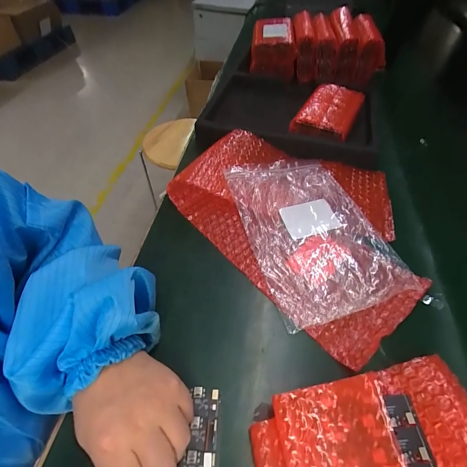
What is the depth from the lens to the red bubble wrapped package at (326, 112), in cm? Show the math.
Edges: (289, 130), (364, 95)
Actual size across the view ≈ 14.3 cm
Size in the image = √((364 − 289)² + (130 − 95)²) = 83 px
Focal length ≈ 280 px
Distance = focal length × actual size / size in the image = 280 × 14.3 / 83 = 48.2 cm
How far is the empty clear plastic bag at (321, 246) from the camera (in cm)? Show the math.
Edges: (280, 160), (339, 319)
Actual size across the view ≈ 21.4 cm
Size in the image = √((339 − 280)² + (319 − 160)²) = 170 px
Distance = focal length × actual size / size in the image = 280 × 21.4 / 170 = 35.2 cm
